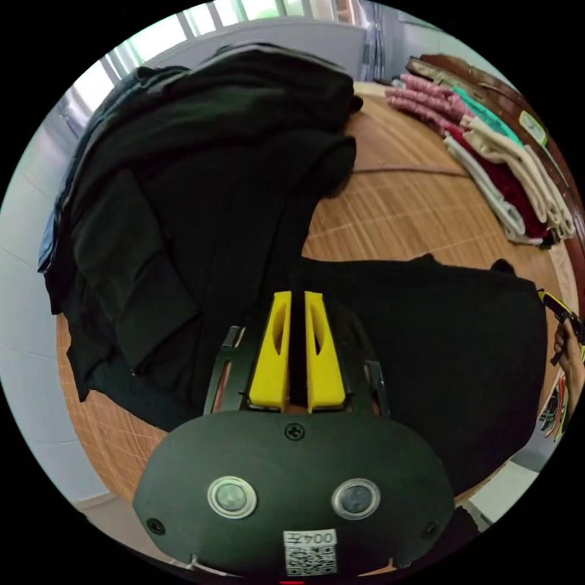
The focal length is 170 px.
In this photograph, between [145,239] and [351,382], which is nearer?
[351,382]

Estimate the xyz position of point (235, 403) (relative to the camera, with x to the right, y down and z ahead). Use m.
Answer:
(-0.023, 0.041, 0.058)

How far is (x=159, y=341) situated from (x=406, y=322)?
0.739 feet

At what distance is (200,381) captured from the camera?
0.126 metres

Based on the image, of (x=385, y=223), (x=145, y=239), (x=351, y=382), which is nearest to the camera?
(x=351, y=382)

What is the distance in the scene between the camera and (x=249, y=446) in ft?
0.137

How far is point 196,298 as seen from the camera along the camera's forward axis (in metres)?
0.134

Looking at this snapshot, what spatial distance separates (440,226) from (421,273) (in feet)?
0.333

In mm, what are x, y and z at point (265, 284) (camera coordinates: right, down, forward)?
(-25, -13, 151)

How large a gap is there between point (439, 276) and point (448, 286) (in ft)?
0.055

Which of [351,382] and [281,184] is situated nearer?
[351,382]

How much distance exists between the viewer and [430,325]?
0.137m

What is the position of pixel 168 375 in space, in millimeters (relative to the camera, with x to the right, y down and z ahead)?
(-113, 69, 122)

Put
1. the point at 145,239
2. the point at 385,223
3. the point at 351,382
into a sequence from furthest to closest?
the point at 385,223, the point at 145,239, the point at 351,382

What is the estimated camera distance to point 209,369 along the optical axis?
0.131 meters

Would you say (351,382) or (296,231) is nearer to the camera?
(351,382)

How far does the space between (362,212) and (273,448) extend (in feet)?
0.736

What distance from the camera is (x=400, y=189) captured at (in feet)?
0.608

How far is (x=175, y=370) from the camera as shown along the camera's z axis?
0.407 ft

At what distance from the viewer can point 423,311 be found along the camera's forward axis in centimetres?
13.9

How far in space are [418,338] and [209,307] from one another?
0.194m

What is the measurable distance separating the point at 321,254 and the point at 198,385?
6.83 inches

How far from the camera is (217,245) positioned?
0.140m
